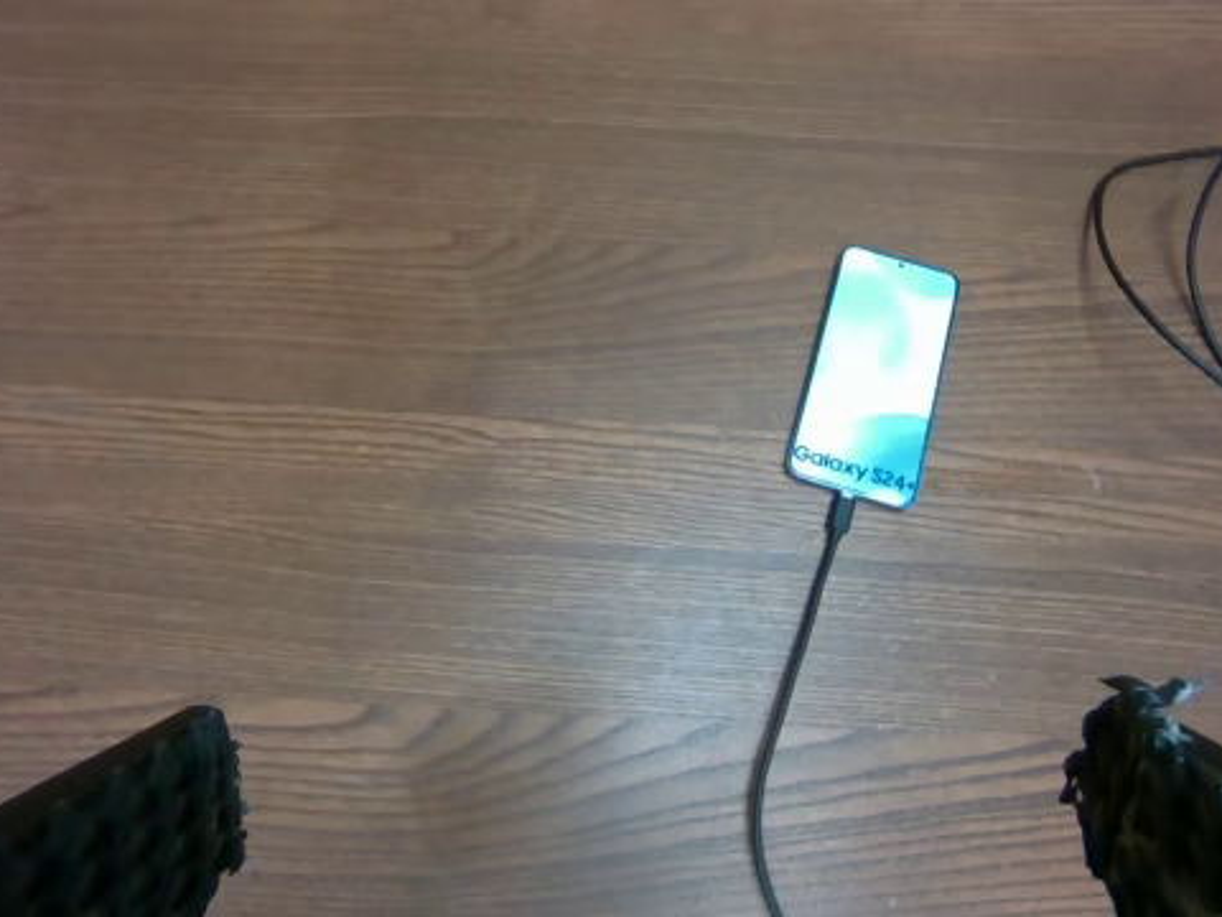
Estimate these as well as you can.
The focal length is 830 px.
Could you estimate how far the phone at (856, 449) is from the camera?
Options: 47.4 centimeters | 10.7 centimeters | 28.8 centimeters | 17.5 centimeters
47.4 centimeters
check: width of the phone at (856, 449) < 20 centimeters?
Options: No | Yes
Yes
